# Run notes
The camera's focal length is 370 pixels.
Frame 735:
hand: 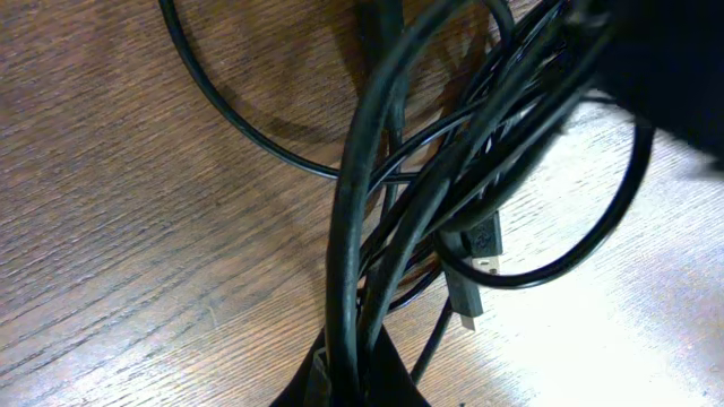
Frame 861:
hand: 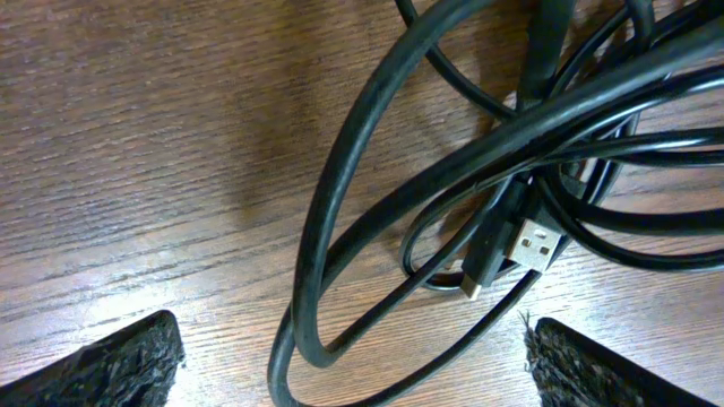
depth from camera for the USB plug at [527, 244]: 11.1 centimeters.
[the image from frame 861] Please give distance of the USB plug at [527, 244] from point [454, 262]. 2.5 centimeters.
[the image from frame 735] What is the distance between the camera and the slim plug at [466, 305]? 14.4 centimeters.
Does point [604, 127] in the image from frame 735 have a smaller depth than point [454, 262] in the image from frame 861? No.
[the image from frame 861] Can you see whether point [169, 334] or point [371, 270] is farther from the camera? Point [371, 270].
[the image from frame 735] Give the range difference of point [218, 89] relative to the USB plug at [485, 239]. -3.4 centimeters.
